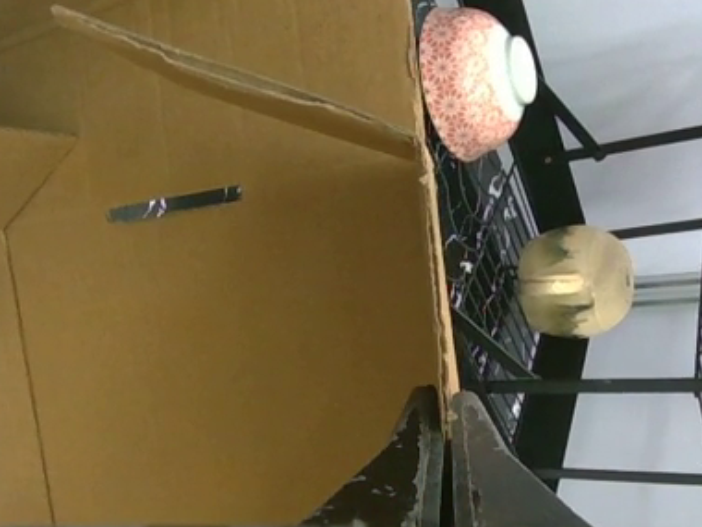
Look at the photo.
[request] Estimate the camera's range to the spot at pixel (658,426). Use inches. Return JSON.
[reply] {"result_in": 26.6}
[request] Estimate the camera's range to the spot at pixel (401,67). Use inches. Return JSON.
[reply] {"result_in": 6.6}
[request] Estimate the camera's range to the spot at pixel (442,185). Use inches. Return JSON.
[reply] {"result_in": 23.1}
